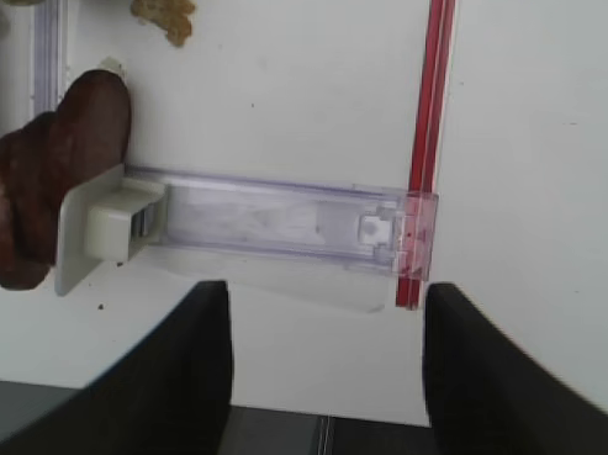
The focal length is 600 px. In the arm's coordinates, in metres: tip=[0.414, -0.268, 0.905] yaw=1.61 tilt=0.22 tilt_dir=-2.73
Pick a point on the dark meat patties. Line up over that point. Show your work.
Dark meat patties: pixel (49, 176)
Spot straight below the gripper: (352, 182)
Error right in the image ≈ -0.103 m
Error up in the image ≈ 0.012 m
Image right, in the arm's axes = (cos(yaw), sin(yaw)) = (cos(1.61), sin(1.61)) = (-0.039, 0.999)
Image up, in the arm's axes = (-sin(yaw), cos(yaw)) = (-0.999, -0.039)
Move = error right × image right + error up × image up = -0.103 × (-0.039, 0.999) + 0.012 × (-0.999, -0.039) = (-0.008, -0.103) m
Target = tip + move = (0.414, -0.268) + (-0.008, -0.103) = (0.406, -0.371) m
Distance to move = √((-0.008)² + (-0.103)²) = 0.103 m
Lined up before the move (within 0.02 m)? 0.103 ≥ 0.02, so no
